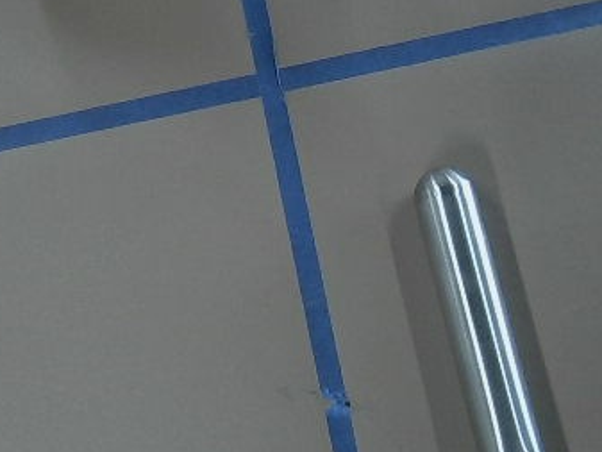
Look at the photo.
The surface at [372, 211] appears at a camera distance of 34.6 cm.
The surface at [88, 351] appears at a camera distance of 34.7 cm.
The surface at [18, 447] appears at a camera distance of 34.6 cm.
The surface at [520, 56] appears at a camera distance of 34.6 cm.
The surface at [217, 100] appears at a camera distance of 35.0 cm.
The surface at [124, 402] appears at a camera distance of 34.5 cm.
